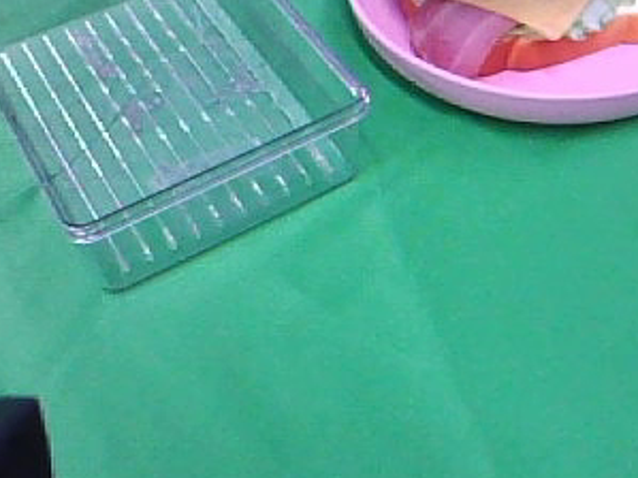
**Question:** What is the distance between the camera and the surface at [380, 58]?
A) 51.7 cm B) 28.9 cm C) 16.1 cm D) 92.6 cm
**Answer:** A)

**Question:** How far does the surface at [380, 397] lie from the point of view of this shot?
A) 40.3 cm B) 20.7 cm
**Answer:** A)

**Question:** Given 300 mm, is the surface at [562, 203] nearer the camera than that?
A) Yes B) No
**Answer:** B)

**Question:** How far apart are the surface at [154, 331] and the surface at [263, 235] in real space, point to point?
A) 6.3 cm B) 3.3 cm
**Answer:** A)

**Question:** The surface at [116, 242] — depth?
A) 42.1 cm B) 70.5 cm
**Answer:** A)

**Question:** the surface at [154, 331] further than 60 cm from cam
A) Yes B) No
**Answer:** B)

